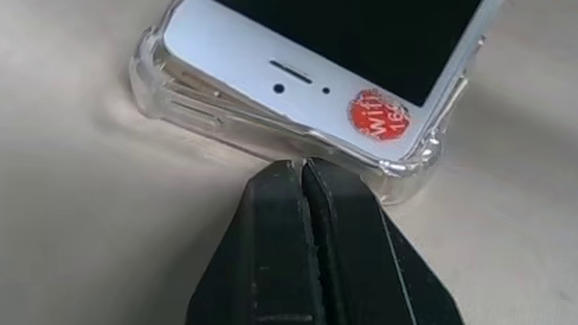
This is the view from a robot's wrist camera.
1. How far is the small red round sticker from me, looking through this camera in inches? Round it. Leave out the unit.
4
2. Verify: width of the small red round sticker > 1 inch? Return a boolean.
false
